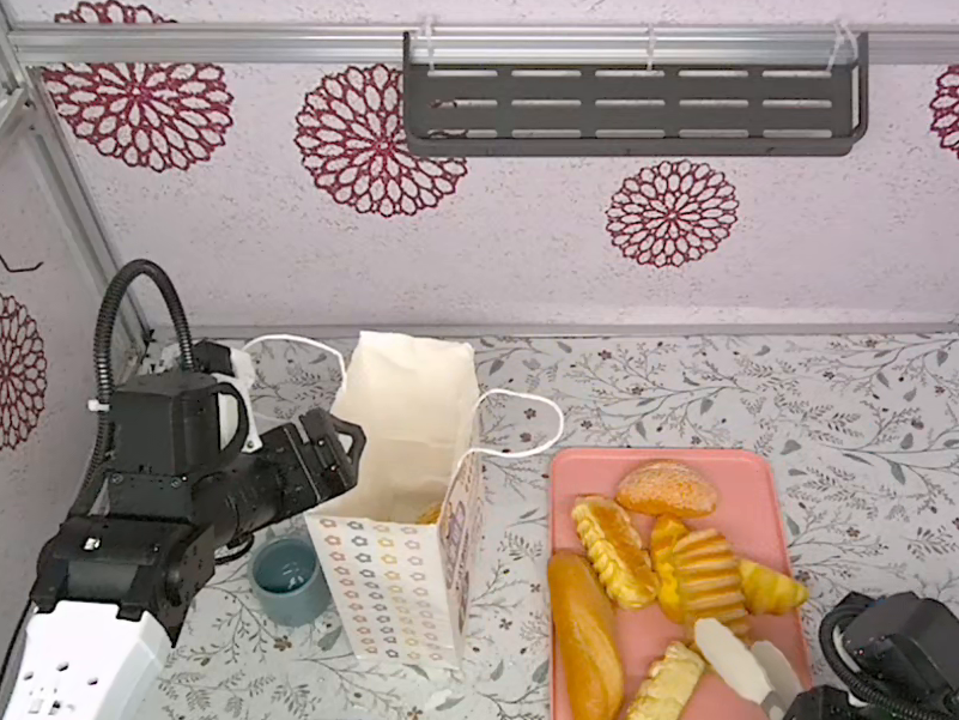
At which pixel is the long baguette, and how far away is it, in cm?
(590, 629), 89.8 cm
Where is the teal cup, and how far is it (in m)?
(286, 578), 0.968 m
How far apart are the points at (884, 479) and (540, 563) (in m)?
0.438
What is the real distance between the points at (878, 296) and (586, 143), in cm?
53.8
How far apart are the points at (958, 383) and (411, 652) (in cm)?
79.6
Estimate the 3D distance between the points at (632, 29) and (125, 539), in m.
0.733
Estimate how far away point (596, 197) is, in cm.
113.0
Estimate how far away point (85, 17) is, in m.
0.937
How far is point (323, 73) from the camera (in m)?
0.995
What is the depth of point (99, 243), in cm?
113.5
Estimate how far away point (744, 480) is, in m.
1.079
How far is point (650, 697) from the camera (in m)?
0.855
